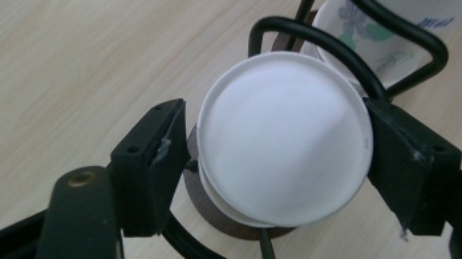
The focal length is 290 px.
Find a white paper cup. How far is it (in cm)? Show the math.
Position in the image: (286, 140)
Opposite edges: (197, 139), (372, 139)
Apparent size = 372 - 197 = 175 px
Real size ≈ 5.0 cm
Distance from the camera = focal length * real size / apparent size = 290 * 5.0 / 175 = 8.3 cm
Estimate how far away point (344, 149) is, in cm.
8.2
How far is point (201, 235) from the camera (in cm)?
20.8
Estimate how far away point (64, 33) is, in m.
0.253
